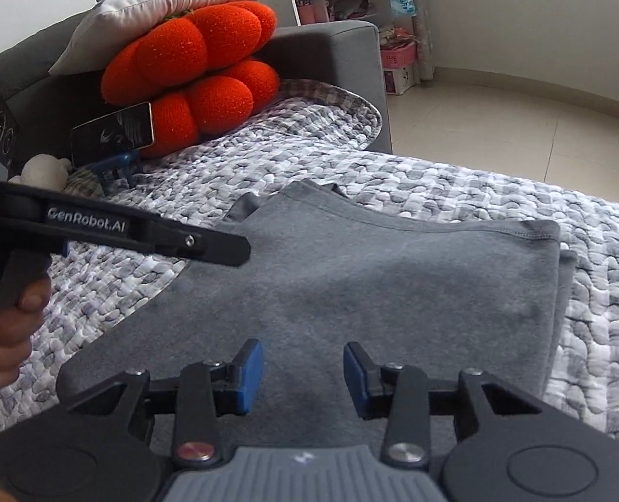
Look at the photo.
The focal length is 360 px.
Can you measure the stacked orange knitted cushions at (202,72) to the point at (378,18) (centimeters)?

154.4 cm

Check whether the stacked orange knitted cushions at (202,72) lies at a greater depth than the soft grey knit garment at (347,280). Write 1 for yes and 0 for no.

1

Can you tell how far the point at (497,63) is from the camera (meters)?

1.616 m

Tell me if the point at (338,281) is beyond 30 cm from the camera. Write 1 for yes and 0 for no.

0

